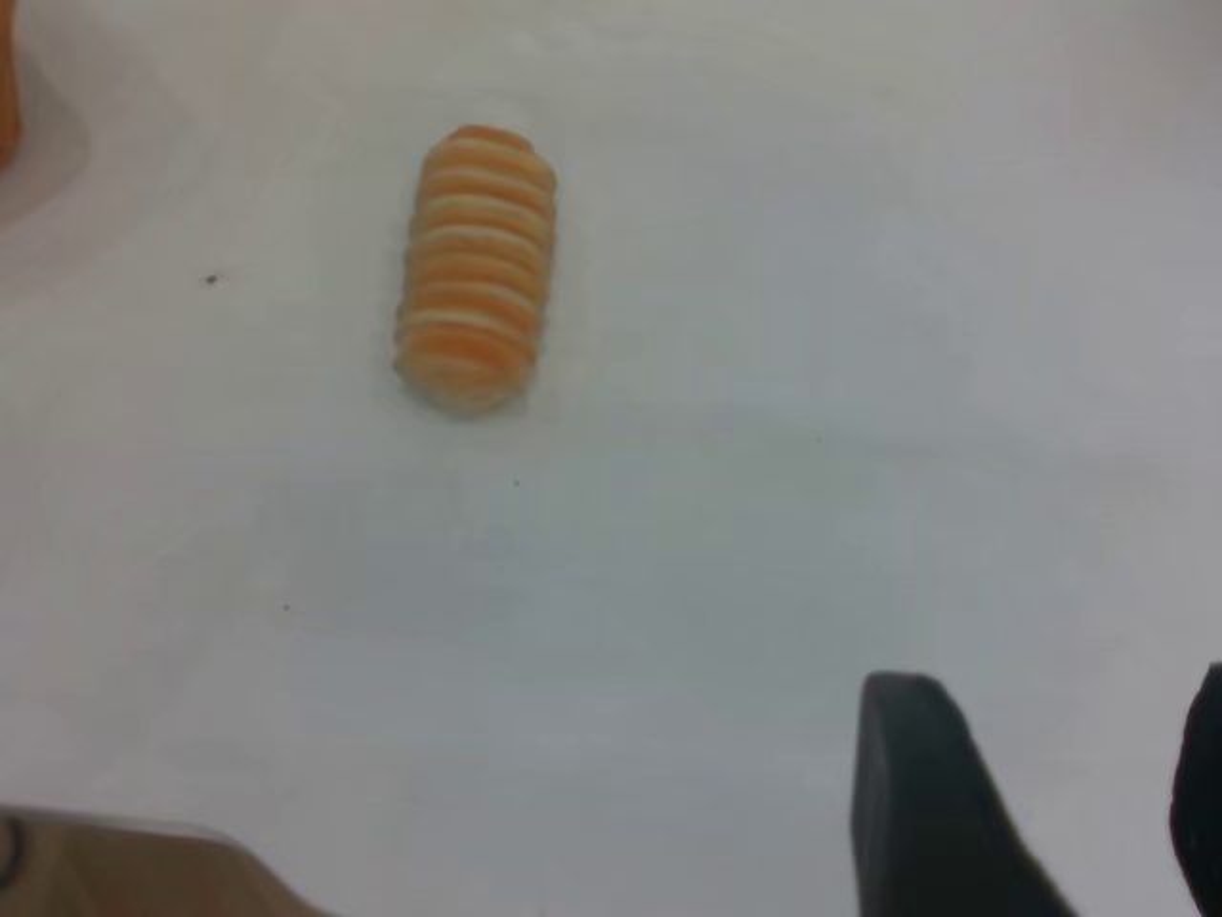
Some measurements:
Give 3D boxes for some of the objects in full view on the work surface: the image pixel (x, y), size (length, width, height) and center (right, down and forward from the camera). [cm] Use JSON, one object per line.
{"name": "orange striped bread roll", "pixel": [480, 255], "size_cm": [13.6, 6.0, 4.1], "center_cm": [-5.7, -8.4, 51.8]}

